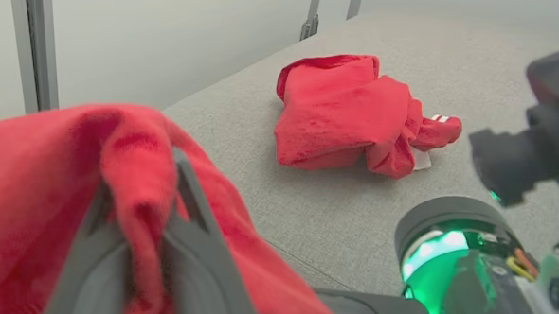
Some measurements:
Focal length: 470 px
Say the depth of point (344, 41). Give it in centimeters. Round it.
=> The depth is 92 cm.
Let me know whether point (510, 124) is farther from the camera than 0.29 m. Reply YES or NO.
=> YES
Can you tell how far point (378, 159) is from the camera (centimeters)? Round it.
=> Maybe 47 cm.
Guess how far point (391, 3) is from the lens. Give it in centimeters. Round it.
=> Its depth is about 143 cm.
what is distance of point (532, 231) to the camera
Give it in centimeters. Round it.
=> I'd say 50 cm.
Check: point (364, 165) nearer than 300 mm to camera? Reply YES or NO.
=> NO
